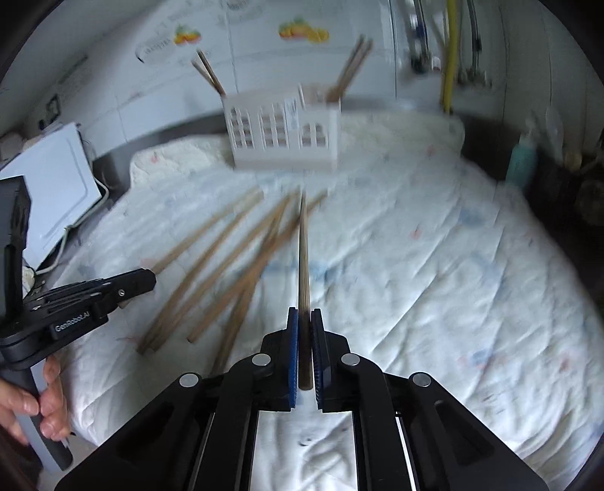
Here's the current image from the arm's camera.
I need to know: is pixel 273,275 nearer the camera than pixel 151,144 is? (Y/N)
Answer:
Y
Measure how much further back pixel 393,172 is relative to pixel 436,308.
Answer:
My estimate is 7.4 in.
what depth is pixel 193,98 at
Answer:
It's about 14.9 in away.
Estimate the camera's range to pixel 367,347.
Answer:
Estimated at 5.5 in.
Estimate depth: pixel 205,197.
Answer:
12.7 in from the camera.
